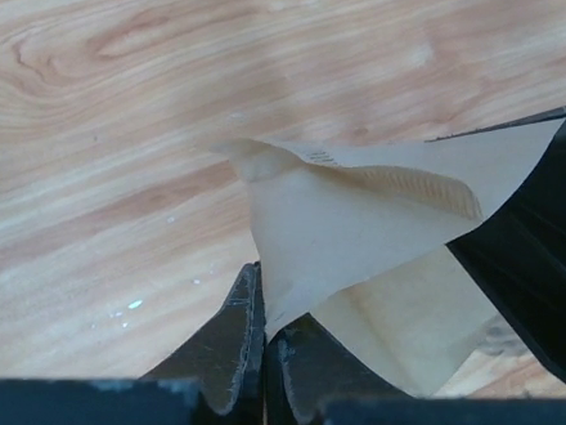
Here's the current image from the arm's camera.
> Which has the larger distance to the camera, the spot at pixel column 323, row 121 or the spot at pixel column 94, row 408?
the spot at pixel column 323, row 121
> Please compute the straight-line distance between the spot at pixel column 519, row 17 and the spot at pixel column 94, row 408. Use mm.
420 millimetres
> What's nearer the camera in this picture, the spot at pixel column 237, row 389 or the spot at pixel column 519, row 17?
the spot at pixel column 237, row 389
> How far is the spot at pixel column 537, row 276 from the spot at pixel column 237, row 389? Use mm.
101 millimetres
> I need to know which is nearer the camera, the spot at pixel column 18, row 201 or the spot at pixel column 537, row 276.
the spot at pixel column 537, row 276
